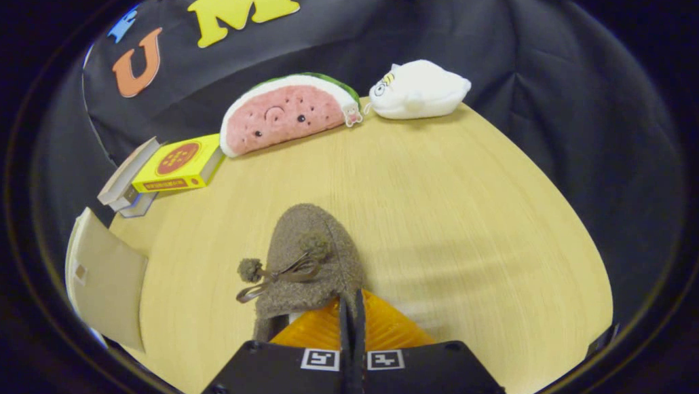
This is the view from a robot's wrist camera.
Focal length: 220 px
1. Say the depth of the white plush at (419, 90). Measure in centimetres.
The camera is separated from the white plush at (419, 90) by 34 centimetres.
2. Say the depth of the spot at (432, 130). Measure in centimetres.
The camera is separated from the spot at (432, 130) by 37 centimetres.
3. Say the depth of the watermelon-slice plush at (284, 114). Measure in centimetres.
The camera is separated from the watermelon-slice plush at (284, 114) by 38 centimetres.
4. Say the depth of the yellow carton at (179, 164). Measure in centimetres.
The camera is separated from the yellow carton at (179, 164) by 39 centimetres.
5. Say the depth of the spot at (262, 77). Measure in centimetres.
The camera is separated from the spot at (262, 77) by 56 centimetres.
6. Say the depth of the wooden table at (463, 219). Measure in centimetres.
The camera is separated from the wooden table at (463, 219) by 22 centimetres.
